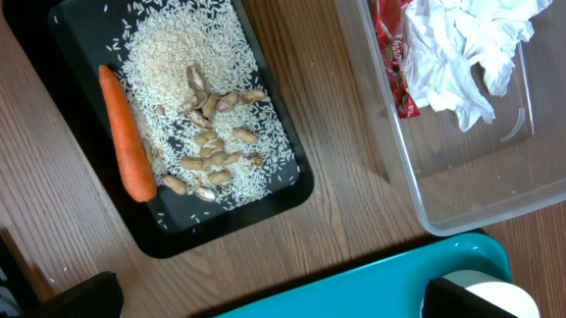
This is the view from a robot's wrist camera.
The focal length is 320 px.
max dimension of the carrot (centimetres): 13.5
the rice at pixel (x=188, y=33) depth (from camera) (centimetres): 29.7
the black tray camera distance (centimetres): 30.2
